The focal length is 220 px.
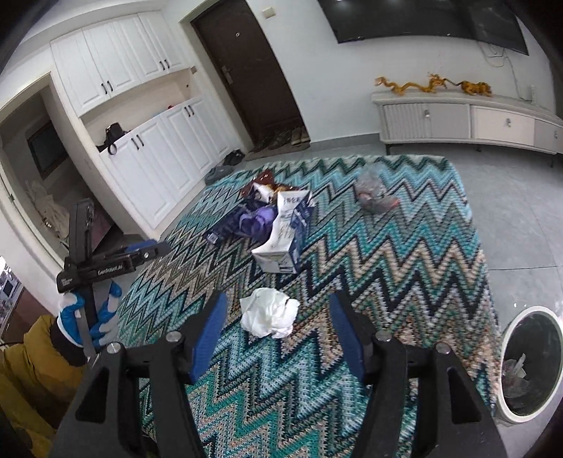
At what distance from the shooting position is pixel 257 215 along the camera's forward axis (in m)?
0.308

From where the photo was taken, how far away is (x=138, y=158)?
1471 millimetres

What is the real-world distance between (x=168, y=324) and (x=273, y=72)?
2404 mm

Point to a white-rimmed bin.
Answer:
[527,366]

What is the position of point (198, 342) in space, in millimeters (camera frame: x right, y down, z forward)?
(-31, 41, 73)

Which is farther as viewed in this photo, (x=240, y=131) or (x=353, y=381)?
(x=240, y=131)

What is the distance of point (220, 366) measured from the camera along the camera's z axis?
0.661ft

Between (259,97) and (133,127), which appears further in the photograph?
(259,97)

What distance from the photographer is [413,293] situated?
0.179m

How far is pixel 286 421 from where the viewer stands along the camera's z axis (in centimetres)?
13.7

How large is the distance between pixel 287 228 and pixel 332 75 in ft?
4.890

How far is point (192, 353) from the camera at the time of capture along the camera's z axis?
0.067 m

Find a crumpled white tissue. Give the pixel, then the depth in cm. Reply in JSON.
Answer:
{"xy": [269, 312], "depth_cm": 20.0}

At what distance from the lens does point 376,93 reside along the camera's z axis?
42.91 inches

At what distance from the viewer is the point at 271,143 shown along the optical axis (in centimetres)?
217.1

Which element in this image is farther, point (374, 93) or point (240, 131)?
point (240, 131)

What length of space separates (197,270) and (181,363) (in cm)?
29.7

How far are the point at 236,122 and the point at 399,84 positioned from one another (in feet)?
6.215

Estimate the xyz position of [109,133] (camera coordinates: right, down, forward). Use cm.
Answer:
(-140.6, -86.5, 122.4)
